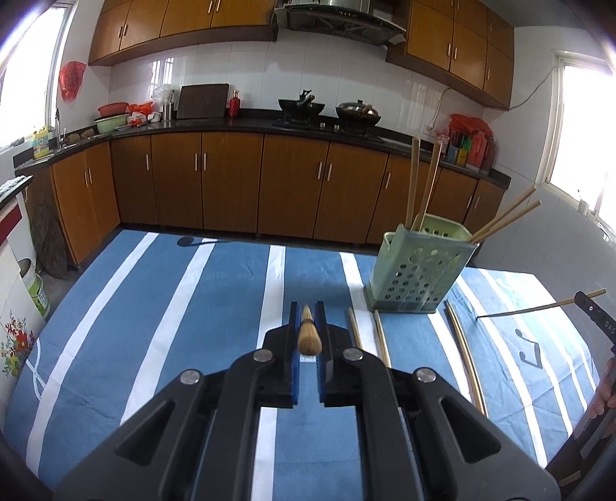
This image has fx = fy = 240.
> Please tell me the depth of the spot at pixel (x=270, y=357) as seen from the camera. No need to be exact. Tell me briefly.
Looks like 75 mm.
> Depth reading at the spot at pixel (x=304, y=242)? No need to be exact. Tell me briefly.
About 1619 mm from the camera.
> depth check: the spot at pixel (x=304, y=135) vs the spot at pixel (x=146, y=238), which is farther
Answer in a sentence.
The spot at pixel (x=304, y=135) is more distant.
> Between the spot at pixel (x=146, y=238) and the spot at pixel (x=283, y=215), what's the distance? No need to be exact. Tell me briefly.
roughly 1119 mm
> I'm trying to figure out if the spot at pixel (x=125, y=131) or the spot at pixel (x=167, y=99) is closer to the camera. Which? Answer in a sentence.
The spot at pixel (x=125, y=131) is closer.
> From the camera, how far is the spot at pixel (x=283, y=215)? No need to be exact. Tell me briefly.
Roughly 1469 mm from the viewpoint.
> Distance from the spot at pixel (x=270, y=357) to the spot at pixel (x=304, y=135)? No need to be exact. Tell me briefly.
Looks like 1311 mm.
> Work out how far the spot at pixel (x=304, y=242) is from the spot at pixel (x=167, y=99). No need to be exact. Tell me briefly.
About 1605 mm.
